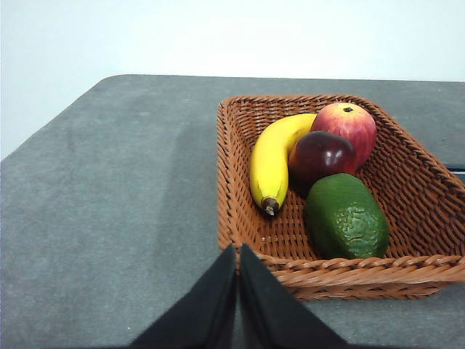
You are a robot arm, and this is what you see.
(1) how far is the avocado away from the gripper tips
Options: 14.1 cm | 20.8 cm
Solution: 14.1 cm
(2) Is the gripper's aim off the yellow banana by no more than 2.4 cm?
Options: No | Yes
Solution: No
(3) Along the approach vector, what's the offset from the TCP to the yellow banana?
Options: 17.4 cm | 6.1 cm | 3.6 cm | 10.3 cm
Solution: 17.4 cm
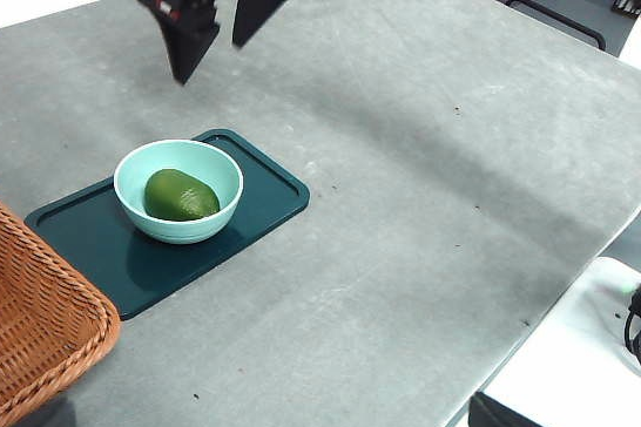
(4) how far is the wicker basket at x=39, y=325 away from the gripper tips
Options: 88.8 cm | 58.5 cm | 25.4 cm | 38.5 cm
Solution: 38.5 cm
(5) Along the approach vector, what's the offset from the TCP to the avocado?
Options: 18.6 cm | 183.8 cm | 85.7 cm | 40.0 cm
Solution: 40.0 cm
